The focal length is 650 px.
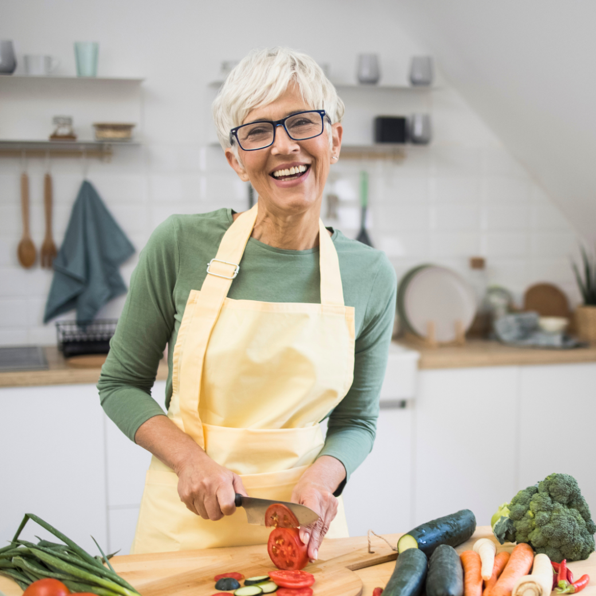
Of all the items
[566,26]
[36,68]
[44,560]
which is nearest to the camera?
[44,560]

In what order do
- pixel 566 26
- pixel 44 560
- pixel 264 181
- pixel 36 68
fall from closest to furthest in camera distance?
pixel 44 560 < pixel 264 181 < pixel 566 26 < pixel 36 68

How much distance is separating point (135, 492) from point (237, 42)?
6.20ft

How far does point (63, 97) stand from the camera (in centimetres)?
268

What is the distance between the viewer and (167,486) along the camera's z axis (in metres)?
1.20

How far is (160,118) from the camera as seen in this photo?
278cm

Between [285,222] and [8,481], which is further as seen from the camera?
[8,481]

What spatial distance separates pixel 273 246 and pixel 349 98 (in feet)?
6.19

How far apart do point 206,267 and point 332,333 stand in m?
0.27

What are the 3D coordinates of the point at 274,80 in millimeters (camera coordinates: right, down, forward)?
(-39, -367, 1099)

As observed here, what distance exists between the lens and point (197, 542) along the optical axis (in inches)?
45.6

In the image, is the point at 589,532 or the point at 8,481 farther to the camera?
the point at 8,481

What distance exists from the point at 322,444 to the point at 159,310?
420 millimetres

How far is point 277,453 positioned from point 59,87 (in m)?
2.09

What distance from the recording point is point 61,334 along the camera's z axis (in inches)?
109

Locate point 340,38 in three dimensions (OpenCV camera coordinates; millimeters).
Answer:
(190, -1154, 2896)

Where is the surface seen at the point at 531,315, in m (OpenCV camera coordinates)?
(1.05, 0.08, 2.93)

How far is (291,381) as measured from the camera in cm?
120

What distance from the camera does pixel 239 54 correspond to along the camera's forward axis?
2826 mm

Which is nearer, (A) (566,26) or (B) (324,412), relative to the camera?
(B) (324,412)

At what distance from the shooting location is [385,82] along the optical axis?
297cm

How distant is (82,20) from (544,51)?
1.81 m

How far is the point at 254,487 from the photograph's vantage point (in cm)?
118
